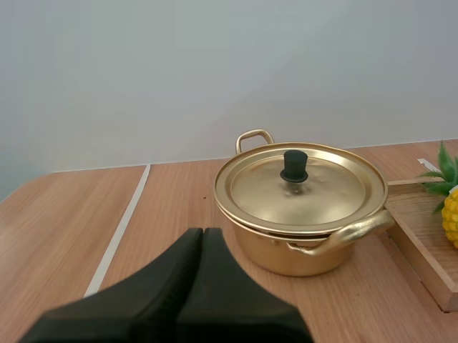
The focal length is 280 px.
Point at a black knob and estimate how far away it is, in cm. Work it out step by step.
Location: (293, 166)
Endpoints: (293, 181), (295, 150)
Size in pixels = sqrt((295 - 293)**2 + (181 - 150)**2) = 31 px
True size ~ 3.1 cm
Distance = focal length * true size / size in pixels = 280 * 3.1 / 31 = 28.0 cm
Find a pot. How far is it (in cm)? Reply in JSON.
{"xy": [300, 244], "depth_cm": 22.2}
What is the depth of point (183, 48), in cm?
40.4
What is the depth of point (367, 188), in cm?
26.6
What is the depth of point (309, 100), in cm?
45.1
